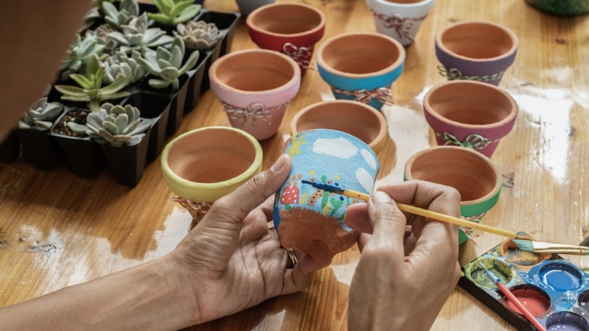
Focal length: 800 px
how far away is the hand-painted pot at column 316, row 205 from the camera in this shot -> ~0.542 metres.
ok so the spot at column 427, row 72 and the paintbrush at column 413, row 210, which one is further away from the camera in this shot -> The spot at column 427, row 72.
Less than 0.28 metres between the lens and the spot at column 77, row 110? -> No.
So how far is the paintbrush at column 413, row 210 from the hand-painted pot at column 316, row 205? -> ~0.067 metres.
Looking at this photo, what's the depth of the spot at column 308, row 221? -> ~0.545 metres.
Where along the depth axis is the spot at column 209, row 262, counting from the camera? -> ~0.561 metres.
